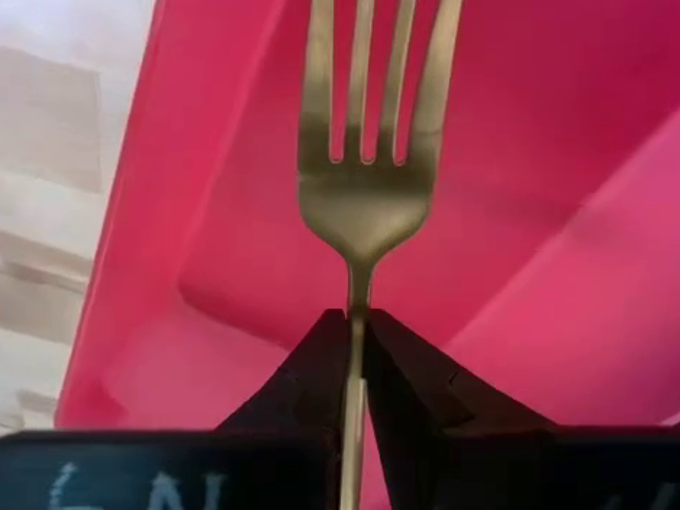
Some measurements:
The picture puts the gold fork at pixel column 366, row 202 at a depth of 9.7 cm.
From the camera's viewpoint, the closer of point column 667, row 215 and point column 527, row 303 is point column 667, row 215.
Out of point column 205, row 410 and point column 164, row 57, closest to the camera is point column 164, row 57.
